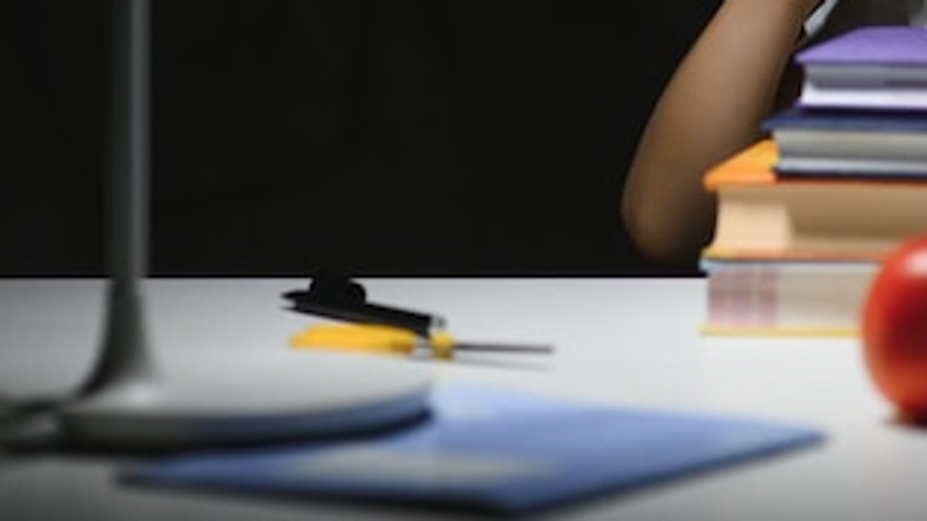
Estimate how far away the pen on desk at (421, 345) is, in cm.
201.6
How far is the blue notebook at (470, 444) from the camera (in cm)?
173.0
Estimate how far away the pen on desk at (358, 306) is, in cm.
209.1
